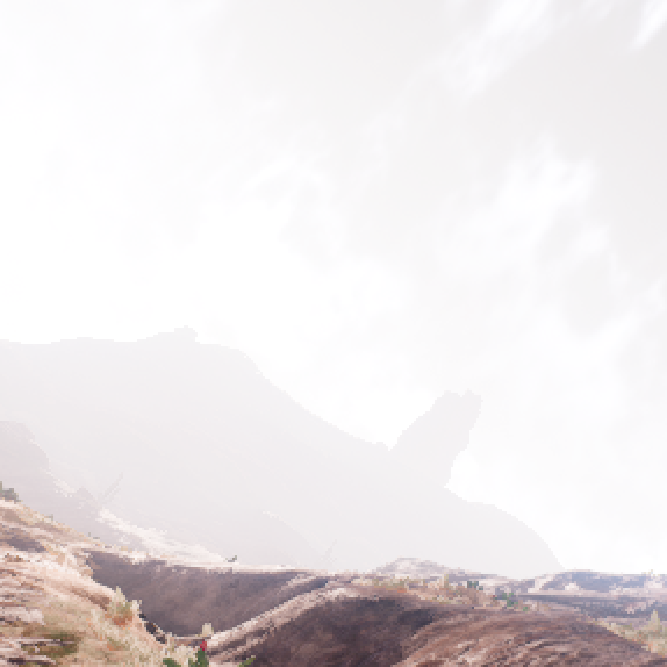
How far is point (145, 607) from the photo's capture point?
62.6 feet

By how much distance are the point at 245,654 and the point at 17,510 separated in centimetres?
1660

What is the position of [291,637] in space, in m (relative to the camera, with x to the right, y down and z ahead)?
(-0.67, 4.76, 11.01)

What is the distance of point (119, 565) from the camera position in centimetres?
2191

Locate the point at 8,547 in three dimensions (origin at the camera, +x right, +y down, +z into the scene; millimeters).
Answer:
(-9217, 6068, 19986)

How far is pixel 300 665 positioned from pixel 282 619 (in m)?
1.50

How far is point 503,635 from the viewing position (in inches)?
337

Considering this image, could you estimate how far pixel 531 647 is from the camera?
7.68 metres

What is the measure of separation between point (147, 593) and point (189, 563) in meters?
2.23

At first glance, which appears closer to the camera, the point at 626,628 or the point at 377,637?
the point at 626,628

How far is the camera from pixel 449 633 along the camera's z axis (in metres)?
9.81

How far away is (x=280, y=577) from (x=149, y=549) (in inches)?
2200

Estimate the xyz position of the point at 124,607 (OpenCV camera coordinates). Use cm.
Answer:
(-190, 248, 636)

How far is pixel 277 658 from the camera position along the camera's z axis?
34.5ft

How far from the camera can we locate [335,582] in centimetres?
1523

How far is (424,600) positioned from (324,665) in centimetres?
228

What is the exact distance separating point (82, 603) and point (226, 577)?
14.0 meters

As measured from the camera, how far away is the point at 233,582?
761 inches

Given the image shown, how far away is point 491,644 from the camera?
8.24 metres
